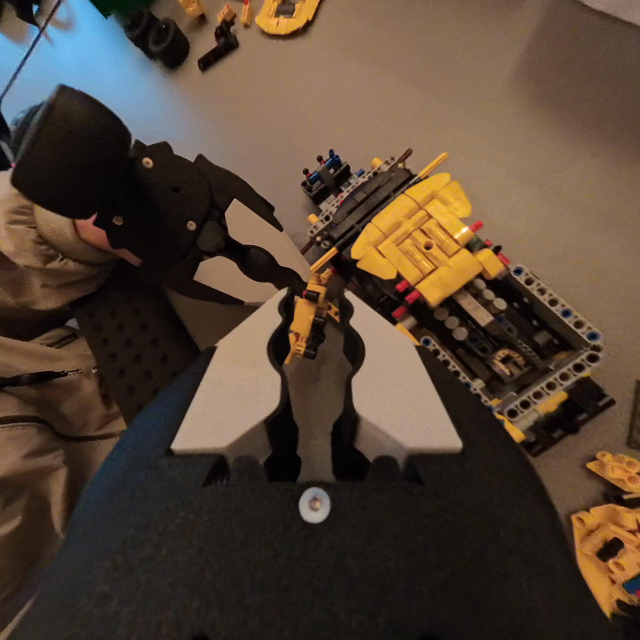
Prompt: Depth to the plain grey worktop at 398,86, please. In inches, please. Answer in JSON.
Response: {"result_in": 9.3}

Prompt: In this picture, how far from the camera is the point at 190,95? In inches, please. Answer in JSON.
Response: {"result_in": 12.9}

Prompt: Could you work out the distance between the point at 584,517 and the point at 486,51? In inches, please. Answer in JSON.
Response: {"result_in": 13.3}

